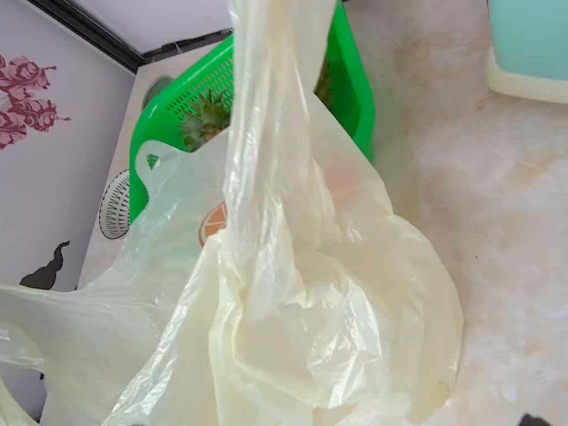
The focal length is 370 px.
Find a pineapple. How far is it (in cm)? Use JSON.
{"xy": [202, 125], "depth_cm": 53.5}
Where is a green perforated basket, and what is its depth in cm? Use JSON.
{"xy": [209, 73], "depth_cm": 54.8}
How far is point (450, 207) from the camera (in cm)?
41.4
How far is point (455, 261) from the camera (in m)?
0.40
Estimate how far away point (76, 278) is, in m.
0.79
